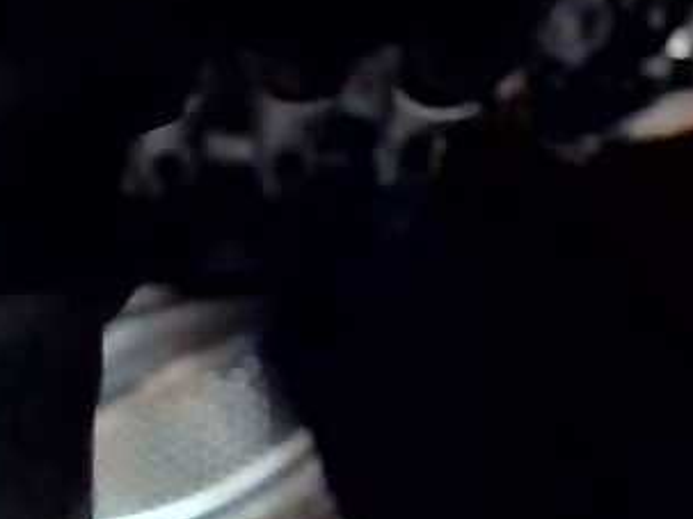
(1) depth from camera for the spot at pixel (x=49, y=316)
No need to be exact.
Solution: About 9 cm.
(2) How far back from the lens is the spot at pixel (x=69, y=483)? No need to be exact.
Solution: About 11 cm.
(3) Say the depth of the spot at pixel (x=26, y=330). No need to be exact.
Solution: About 9 cm.
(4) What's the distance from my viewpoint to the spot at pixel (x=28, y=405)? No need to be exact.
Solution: About 10 cm.
